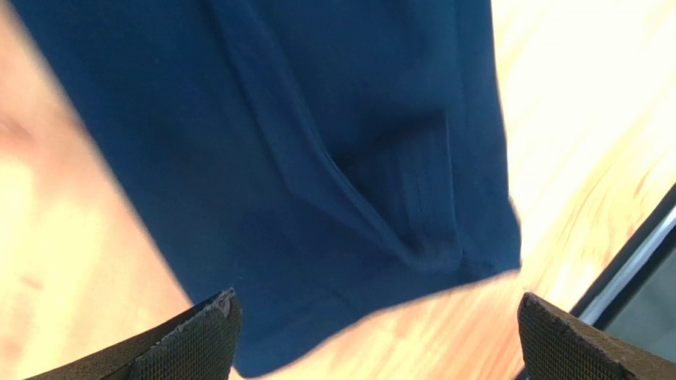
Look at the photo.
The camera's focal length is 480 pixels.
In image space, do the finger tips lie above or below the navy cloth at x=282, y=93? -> below
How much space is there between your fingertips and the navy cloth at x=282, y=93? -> 99 millimetres
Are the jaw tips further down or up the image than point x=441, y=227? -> down
